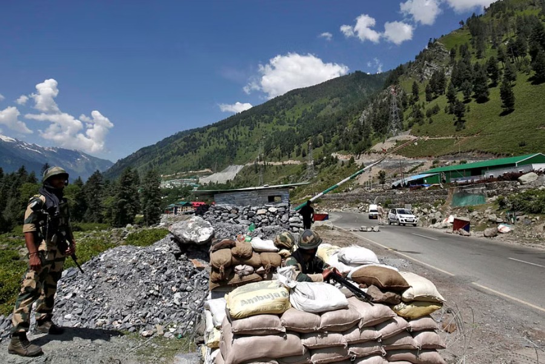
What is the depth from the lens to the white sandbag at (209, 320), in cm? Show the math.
Opposite edges: (207, 310), (209, 331)
Physical size across the line of sight ≈ 33.3 cm
Size in the image = √((209 − 207)² + (331 − 310)²) = 21 px
Focal length ≈ 290 px
Depth = focal length × physical size ÷ size in the image = 290 × 33.3 ÷ 21 = 459.9 cm
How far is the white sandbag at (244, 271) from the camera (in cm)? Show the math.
Opposite edges: (234, 271), (253, 267)
Physical size across the line of sight ≈ 37.1 cm
Size in the image = √((253 − 234)² + (271 − 267)²) = 19 px
Depth = focal length × physical size ÷ size in the image = 290 × 37.1 ÷ 19 = 566.3 cm
